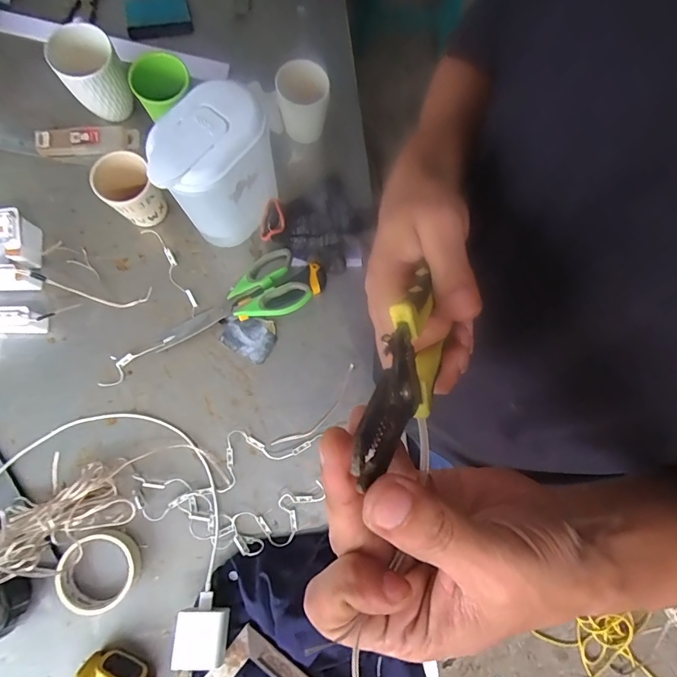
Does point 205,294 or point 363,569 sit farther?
point 205,294

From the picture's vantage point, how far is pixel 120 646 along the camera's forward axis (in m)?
0.540

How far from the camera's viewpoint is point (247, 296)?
597mm

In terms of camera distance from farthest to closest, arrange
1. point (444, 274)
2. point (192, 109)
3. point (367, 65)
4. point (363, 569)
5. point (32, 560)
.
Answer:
point (367, 65) > point (32, 560) > point (192, 109) > point (444, 274) > point (363, 569)

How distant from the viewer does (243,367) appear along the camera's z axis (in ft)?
1.975

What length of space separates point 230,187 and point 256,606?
0.495 metres

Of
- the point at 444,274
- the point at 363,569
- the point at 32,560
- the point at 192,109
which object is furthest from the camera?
the point at 32,560

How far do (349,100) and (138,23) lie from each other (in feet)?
1.538

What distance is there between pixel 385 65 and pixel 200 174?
56.10 inches

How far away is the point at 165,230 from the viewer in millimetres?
625

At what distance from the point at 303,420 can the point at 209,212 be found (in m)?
0.293

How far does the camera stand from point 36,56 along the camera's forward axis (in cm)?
67.0

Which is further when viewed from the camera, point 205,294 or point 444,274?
point 205,294

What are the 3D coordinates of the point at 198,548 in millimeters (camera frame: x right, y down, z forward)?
(-179, 270, 553)

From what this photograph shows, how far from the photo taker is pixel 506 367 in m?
0.278

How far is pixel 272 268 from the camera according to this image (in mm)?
618

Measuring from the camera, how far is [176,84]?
1.839 ft

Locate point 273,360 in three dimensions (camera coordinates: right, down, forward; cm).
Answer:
(-9.1, 3.1, 60.8)

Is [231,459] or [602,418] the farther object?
[231,459]

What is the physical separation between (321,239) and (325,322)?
120mm

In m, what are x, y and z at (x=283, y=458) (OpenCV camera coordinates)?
(-0.074, 0.162, 0.577)

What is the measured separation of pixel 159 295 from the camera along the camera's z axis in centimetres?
60.8

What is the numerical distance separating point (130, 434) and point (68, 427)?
0.264 ft
